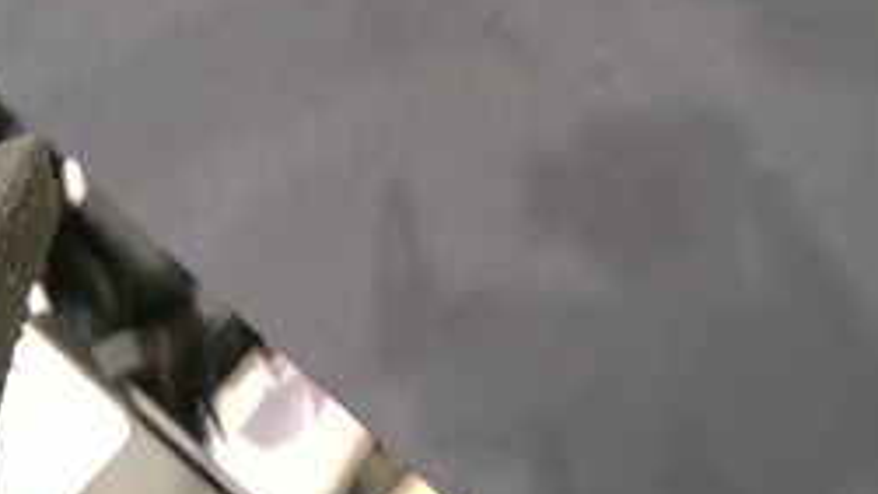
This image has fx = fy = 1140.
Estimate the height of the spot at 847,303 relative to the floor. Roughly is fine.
Around 0 inches.
